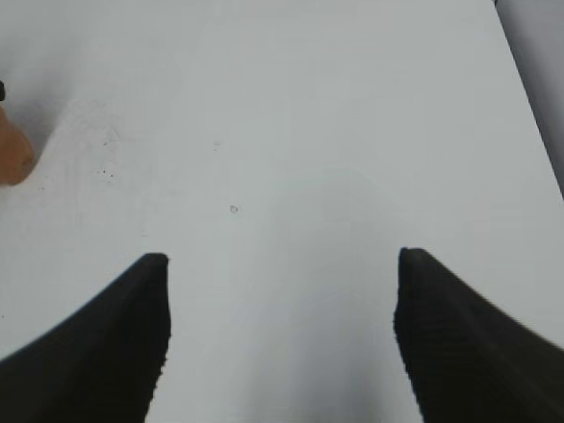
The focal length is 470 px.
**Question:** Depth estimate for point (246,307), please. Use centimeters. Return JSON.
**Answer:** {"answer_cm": 38.8}

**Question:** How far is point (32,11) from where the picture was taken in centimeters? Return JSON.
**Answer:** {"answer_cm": 58.3}

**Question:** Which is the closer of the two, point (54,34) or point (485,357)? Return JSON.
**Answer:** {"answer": "point (485,357)"}

